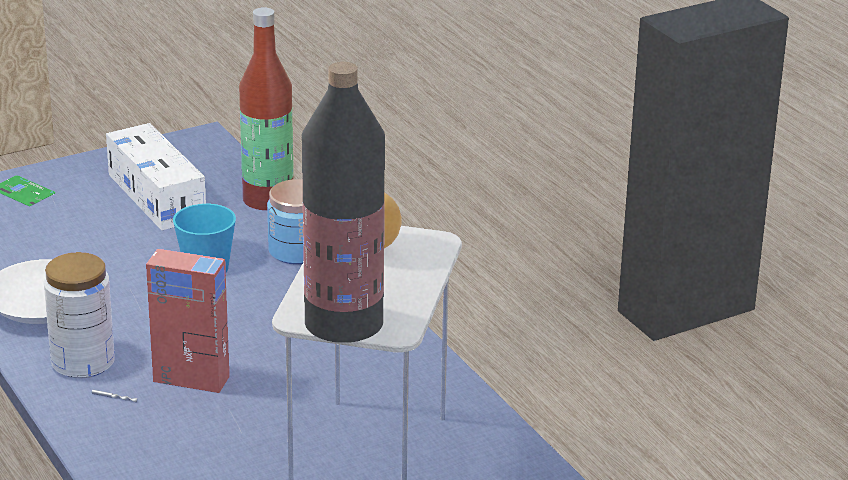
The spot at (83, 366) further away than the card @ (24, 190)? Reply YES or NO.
NO
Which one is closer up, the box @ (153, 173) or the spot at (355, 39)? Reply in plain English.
Pretty sure it's the box @ (153, 173).
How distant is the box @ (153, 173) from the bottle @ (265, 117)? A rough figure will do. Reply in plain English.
That's roughly 0.2 m.
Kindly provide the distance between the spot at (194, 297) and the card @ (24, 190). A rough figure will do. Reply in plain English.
It comes to 0.6 m.
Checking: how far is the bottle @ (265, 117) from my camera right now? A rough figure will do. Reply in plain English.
It's roughly 2.9 m from the lens.
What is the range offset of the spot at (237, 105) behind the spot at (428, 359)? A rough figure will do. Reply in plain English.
2.0 m farther.
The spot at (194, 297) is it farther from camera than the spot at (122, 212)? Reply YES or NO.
NO
